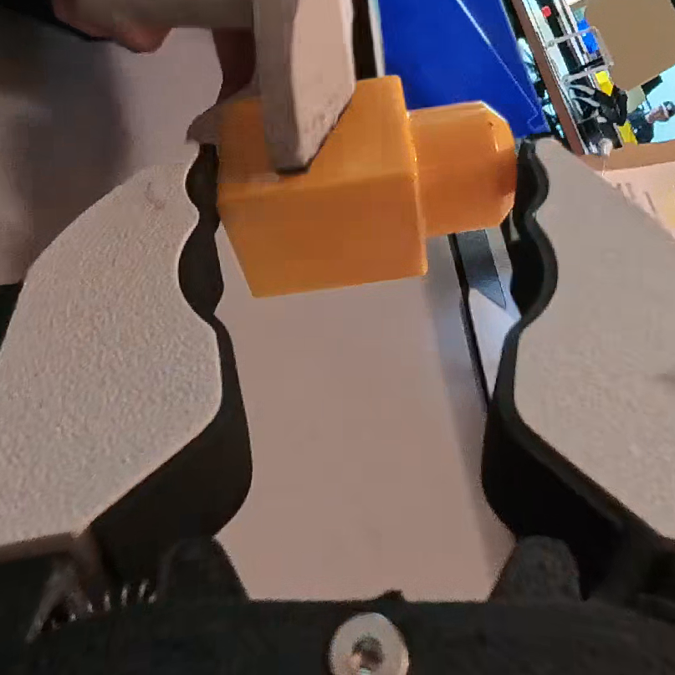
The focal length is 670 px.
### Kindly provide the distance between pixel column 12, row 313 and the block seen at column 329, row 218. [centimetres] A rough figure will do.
6 centimetres

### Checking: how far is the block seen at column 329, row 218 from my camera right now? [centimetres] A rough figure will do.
12 centimetres

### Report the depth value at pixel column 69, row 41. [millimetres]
221 millimetres

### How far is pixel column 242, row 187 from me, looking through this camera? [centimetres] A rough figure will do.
12 centimetres

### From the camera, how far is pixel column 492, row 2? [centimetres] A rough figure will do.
51 centimetres

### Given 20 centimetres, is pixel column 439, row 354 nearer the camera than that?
No

